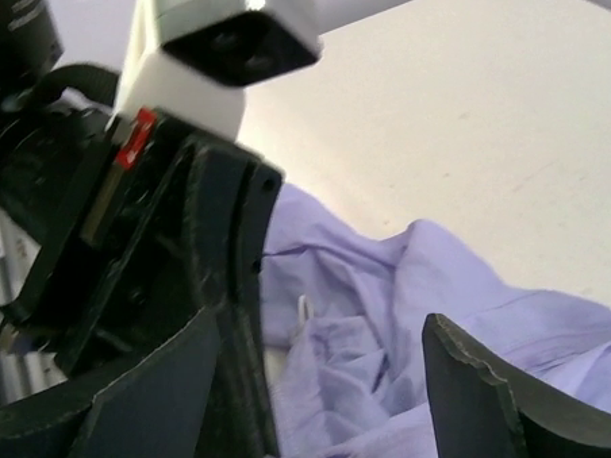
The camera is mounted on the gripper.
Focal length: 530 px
Looking at this photo, would you say the surface at (472, 453) is nearer to the camera than the surface at (45, 264)?
Answer: yes
Looking at this photo, would you say the surface at (391, 11) is nearer to the camera than the surface at (372, 354)?
Answer: no
Looking at this photo, would you say the surface at (477, 431) is nearer to the camera than the surface at (123, 315)?
Answer: yes
How far off is the surface at (456, 169) from whoever took this picture?
Answer: 49.6 centimeters
How far from the surface at (456, 169) is the surface at (45, 264)?
Answer: 39.4 centimeters
